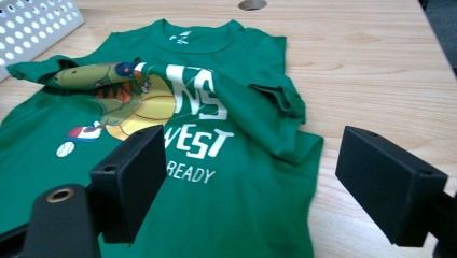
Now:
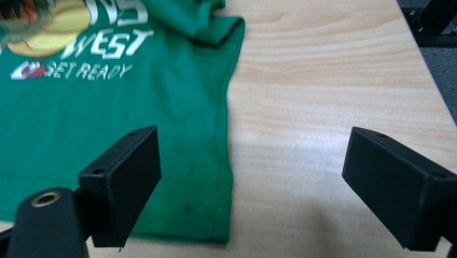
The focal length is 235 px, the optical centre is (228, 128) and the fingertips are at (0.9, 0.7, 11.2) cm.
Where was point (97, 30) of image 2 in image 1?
[182, 123]
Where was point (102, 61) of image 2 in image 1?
[187, 160]
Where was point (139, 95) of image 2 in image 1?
[222, 208]
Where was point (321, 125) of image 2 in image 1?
out of view
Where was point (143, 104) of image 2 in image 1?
[227, 221]
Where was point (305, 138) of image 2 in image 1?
out of view
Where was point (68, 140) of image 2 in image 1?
[157, 248]
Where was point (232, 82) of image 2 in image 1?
[311, 208]
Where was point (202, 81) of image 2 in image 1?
[282, 203]
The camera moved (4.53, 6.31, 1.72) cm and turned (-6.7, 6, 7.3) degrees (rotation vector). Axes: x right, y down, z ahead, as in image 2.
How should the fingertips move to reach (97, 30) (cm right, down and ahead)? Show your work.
Match in image 1: (182, 123)
Lens distortion: small
With the camera's turn undone = (182, 123) rotated by (6.7, -6, -7.3) degrees = (153, 103)
Disparity in y = 103 − 30 = 73 px
Pixels from centre = 103 − 128 = -25 px
Depth = (focal length × move down − pixels from centre × move ahead) / disparity = (235 × 6.31 − (-25) × 1.72) / 73 = (1482.85 − (-43)) / 73 = 1525.85 / 73 = 20.9 cm
Right of the camera ≈ -11.8 cm
Down from the camera ≈ -8.8 cm
Offset = (right, down, depth) − fingertips = (-11.8, -8.8, 20.9) − (0.9, 0.7, 11.2) = (-12.7, -9.5, 9.7) cm
If I closed now, would that point be between the fingertips? no
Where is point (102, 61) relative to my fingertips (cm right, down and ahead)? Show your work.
Match in image 1: (187, 160)
Lens distortion: small
With the camera's turn undone = (187, 160) rotated by (6.7, -6, -7.3) degrees = (164, 139)
Disparity in y = 139 − 61 = 78 px
Pixels from centre = 139 − 128 = 11 px
Depth = (focal length × move down − pixels from centre × move ahead) / disparity = (235 × 6.31 − 11 × 1.72) / 78 = (1482.85 − 18.92) / 78 = 1463.93 / 78 = 18.8 cm
Right of the camera = (x − centre x) × depth / focal length = (102 − 228) × 18.8 / 235 = -10.1 cm
Down from the camera = (y − centre y) × depth / focal length = (61 − 128) × 18.8 / 235 = -5.4 cm
Offset = (right, down, depth) − fingertips = (-10.1, -5.4, 18.8) − (0.9, 0.7, 11.2) = (-11.0, -6.1, 7.6) cm
If I closed now, would that point be between the fingertips? no
